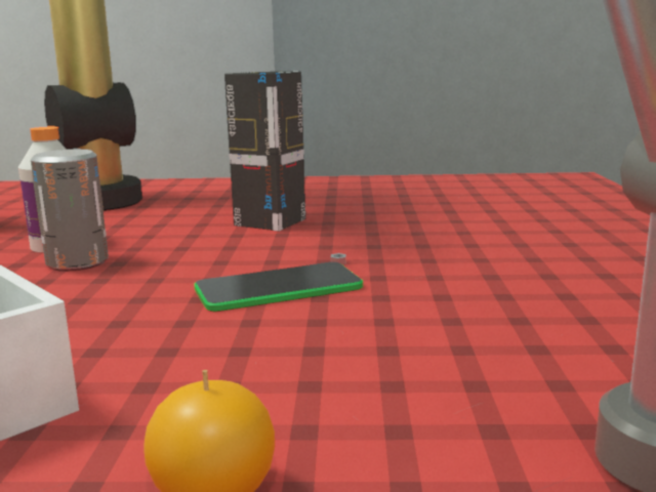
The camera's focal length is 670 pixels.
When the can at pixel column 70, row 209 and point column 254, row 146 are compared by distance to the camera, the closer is the can at pixel column 70, row 209.
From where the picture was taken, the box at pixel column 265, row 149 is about 32.8 inches away.
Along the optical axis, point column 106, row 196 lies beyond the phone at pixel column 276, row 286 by 13.8 inches.
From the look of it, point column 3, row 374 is 15.6 inches from the camera.
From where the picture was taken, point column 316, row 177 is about 47.9 inches away.
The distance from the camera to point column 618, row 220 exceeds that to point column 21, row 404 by 18.4 inches.
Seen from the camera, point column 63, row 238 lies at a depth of 27.6 inches.
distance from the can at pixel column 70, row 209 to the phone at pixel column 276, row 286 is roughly 9.4 inches
